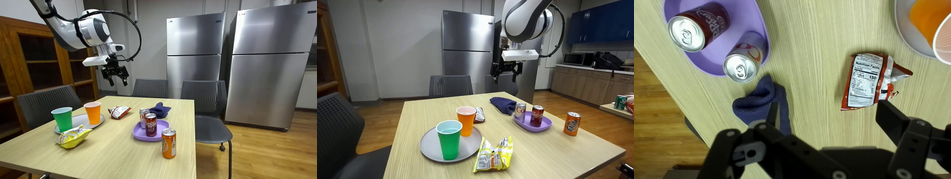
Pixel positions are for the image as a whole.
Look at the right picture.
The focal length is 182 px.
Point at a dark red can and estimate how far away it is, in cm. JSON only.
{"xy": [700, 25], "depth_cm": 26.3}
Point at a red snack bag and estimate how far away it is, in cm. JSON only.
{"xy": [864, 82], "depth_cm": 35.9}
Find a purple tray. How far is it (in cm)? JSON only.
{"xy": [745, 20], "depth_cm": 35.4}
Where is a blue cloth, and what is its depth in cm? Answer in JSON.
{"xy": [755, 110], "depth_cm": 40.4}
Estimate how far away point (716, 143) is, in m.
0.100
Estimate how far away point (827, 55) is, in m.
0.384
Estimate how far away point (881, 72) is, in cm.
34.4
